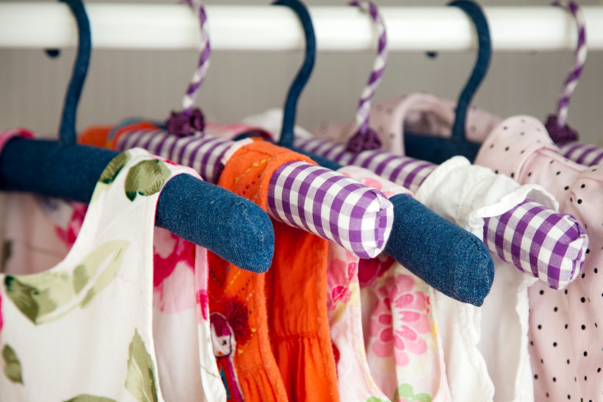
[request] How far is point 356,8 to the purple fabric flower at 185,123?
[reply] 5.9in
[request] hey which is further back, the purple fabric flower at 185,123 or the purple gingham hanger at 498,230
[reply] The purple fabric flower
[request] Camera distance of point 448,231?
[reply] 17.9in
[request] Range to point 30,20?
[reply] 22.0in
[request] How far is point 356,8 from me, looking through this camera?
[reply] 24.2in
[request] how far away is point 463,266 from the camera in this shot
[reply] 17.4in
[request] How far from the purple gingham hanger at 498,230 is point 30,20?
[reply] 13.2in
